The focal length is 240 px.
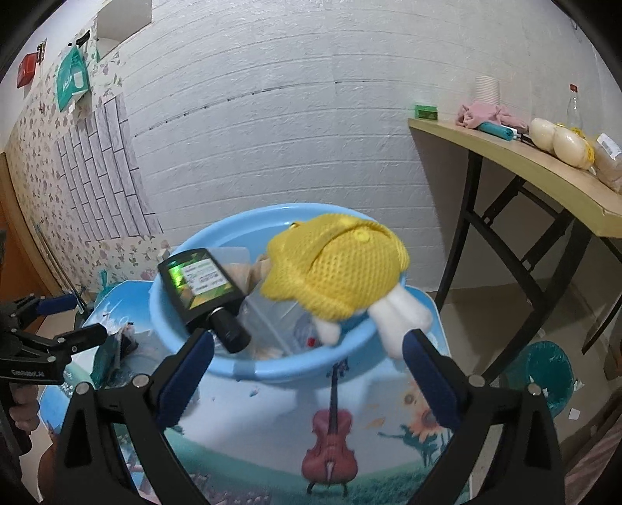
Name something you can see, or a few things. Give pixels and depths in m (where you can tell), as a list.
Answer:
- teal bin [544,373]
- green label [202,287]: 0.196 m
- yellow mesh pouch [338,264]
- wooden side table [524,171]

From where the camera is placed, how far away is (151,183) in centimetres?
68.8

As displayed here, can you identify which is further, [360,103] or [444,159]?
[444,159]

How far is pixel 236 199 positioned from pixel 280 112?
12.01 inches

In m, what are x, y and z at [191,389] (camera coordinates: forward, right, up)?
(0.078, -0.047, -0.052)

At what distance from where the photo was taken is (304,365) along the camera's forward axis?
13.1 cm

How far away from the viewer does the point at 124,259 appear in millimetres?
925

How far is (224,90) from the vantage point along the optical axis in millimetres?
511

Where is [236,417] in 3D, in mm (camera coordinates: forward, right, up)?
(184, -68, -147)

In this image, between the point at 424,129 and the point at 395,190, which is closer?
the point at 424,129

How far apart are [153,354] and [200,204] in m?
0.61

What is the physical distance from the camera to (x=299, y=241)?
0.518ft

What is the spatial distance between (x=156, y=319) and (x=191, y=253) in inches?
3.20

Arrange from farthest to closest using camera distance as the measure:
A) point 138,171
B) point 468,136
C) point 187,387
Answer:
1. point 138,171
2. point 468,136
3. point 187,387

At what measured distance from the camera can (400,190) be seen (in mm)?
666

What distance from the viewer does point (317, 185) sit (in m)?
0.68

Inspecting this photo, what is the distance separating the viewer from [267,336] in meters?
0.19

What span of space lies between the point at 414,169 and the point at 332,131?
266 millimetres
